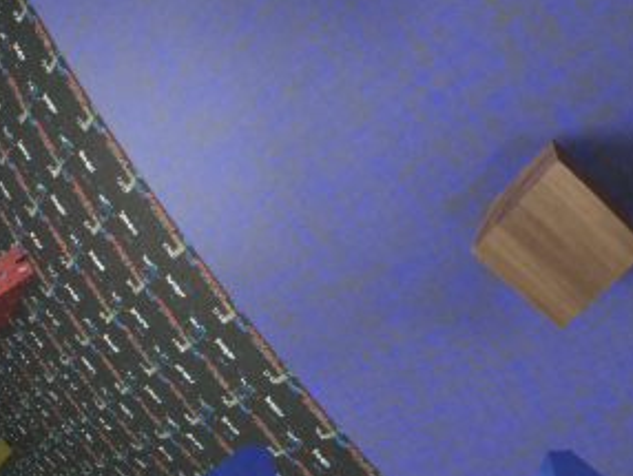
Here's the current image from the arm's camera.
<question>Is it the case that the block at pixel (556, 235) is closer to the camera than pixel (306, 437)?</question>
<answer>Yep</answer>
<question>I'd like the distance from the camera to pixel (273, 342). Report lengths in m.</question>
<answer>I'd estimate 0.256 m.</answer>
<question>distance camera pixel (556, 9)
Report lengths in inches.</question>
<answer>Depth: 5.9 in.</answer>
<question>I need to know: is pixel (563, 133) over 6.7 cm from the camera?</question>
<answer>Yep</answer>
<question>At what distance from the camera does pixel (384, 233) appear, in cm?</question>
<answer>Its depth is about 20.9 cm.</answer>
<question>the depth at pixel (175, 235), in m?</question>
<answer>I'd estimate 1.173 m.</answer>
